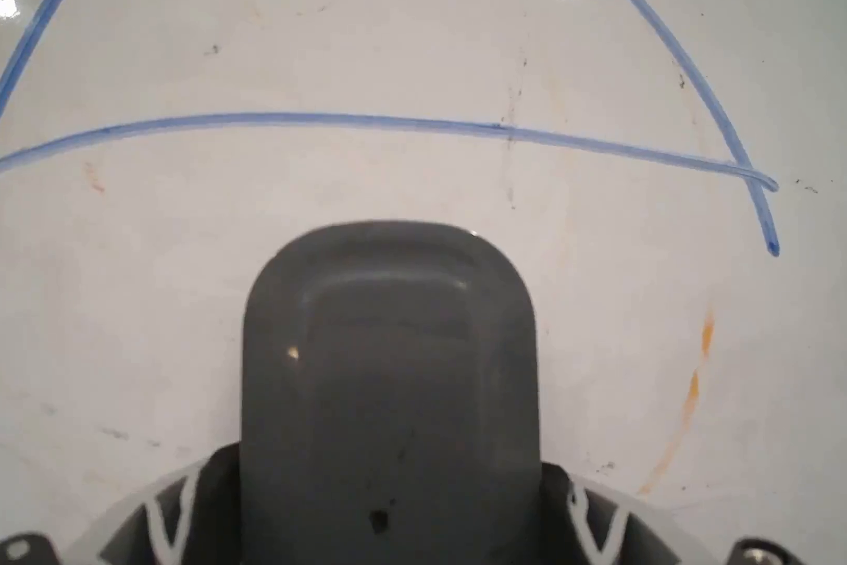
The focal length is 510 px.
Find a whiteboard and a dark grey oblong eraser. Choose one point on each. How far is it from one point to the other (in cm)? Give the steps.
Whiteboard: at (733, 76), depth ≈ 13.6 cm
Dark grey oblong eraser: at (390, 446), depth ≈ 9.4 cm
Offset across the image ≈ 14.1 cm
Depth offset = 13.6 − 9.4 = 4.2 cm
Straight-line distance = √(offset across the image² + depth offset²) = √(14.1² + 4.2²) = 14.7 cm
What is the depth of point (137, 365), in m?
0.11
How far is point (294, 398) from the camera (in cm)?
9.4
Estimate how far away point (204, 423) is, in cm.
11.5
